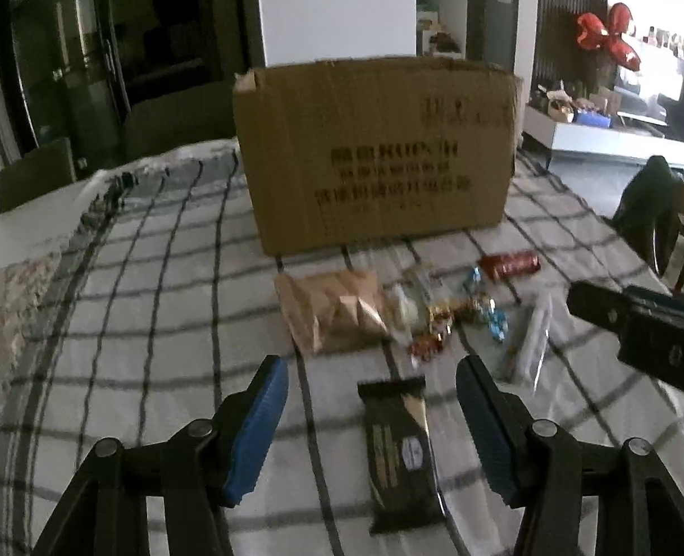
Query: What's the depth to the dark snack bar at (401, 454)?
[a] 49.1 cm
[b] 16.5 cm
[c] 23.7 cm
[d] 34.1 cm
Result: b
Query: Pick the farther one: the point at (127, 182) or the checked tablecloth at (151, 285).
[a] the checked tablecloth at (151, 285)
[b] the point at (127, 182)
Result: b
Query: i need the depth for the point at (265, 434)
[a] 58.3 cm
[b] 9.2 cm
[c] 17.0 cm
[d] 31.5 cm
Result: b
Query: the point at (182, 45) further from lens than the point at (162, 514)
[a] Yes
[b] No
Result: a
